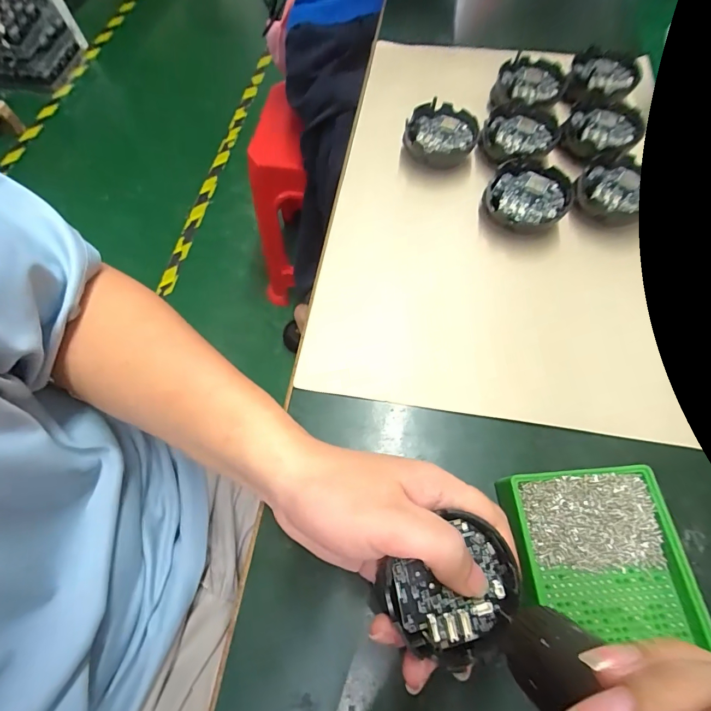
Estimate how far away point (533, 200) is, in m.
0.330
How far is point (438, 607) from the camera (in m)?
0.192
